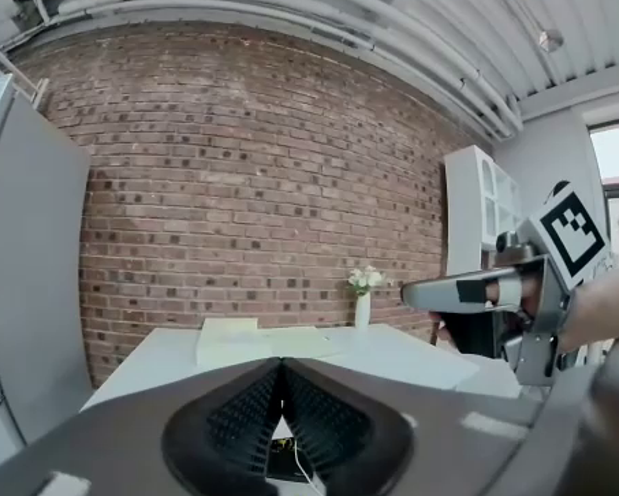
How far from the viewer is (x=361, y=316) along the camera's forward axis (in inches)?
41.63

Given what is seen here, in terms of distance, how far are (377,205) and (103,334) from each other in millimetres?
1614

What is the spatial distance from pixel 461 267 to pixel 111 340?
6.879 ft

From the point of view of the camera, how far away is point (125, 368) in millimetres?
411

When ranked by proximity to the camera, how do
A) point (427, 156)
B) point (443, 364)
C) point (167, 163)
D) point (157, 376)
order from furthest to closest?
point (427, 156)
point (167, 163)
point (443, 364)
point (157, 376)

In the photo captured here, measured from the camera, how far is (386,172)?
1258mm

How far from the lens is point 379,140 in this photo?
4.112 ft

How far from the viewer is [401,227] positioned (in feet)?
4.233

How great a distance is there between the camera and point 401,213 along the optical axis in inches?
50.96

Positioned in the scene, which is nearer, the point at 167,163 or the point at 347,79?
the point at 167,163

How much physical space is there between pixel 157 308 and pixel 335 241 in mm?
930

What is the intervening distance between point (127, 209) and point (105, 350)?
683mm

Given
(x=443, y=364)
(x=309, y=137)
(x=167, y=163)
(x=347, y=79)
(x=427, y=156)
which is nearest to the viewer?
(x=443, y=364)

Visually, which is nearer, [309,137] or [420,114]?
[309,137]

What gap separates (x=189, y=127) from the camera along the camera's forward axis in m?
0.816

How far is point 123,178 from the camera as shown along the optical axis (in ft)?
2.285

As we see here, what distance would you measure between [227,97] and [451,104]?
2047 millimetres

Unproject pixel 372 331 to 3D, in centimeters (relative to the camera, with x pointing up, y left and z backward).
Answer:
(-44.0, -34.2, -103.8)

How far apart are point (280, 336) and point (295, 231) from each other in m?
0.504

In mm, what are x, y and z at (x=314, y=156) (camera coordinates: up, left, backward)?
(491, -35, -1064)

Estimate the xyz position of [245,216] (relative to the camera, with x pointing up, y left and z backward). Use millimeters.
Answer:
(148, 294, -915)

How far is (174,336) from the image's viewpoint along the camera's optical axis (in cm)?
69.7

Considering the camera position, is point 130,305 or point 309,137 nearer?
point 130,305
